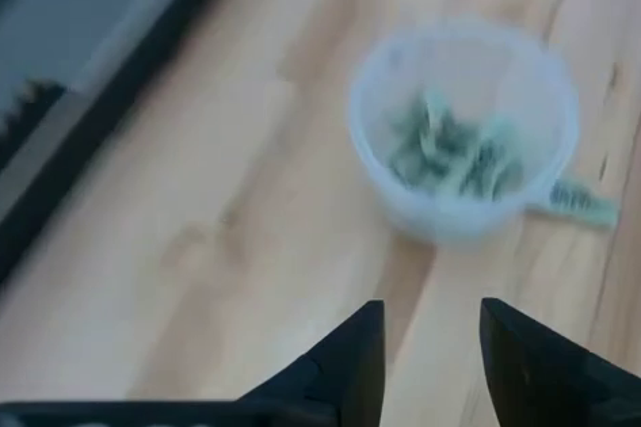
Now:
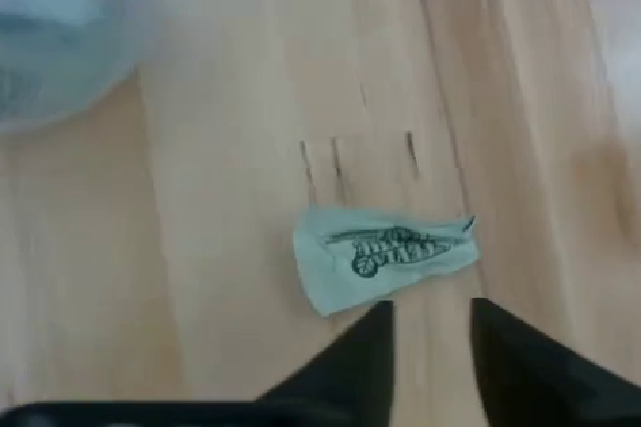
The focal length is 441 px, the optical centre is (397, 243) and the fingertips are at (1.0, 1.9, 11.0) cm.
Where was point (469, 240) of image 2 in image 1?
[614, 212]
